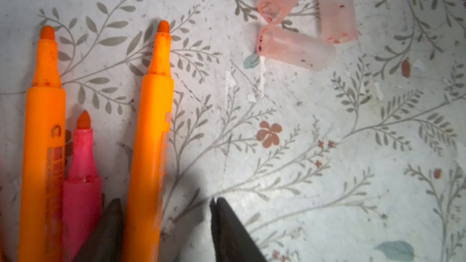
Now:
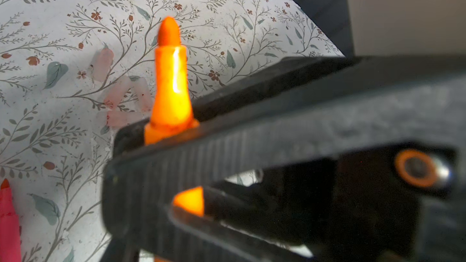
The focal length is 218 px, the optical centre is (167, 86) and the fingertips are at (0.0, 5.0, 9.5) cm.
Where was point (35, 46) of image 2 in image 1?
out of view
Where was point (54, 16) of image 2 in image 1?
out of view
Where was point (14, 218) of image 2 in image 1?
[94, 185]
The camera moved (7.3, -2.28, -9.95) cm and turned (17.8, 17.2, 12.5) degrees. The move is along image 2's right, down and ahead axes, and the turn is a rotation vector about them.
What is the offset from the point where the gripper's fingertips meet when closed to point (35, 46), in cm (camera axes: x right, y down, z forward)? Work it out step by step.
In image 1: out of view, so can't triangulate
Estimated depth ≈ 23.3 cm
Right of the camera ≈ -14.1 cm
Down from the camera ≈ -3.9 cm
From the fingertips = (right, down, depth) − fingertips = (-14.1, -3.9, 23.3) − (0.0, 5.0, 9.5) = (-14.1, -8.9, 13.8) cm
Is that point where the fingertips would close? no
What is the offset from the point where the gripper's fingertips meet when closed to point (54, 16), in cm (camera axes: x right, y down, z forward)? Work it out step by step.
In image 1: out of view, so can't triangulate
Estimated depth ≈ 25.8 cm
Right of the camera ≈ -13.5 cm
Down from the camera ≈ -7.8 cm
From the fingertips = (right, down, depth) − fingertips = (-13.5, -7.8, 25.8) − (0.0, 5.0, 9.5) = (-13.5, -12.8, 16.3) cm
Is that point where the fingertips would close? no
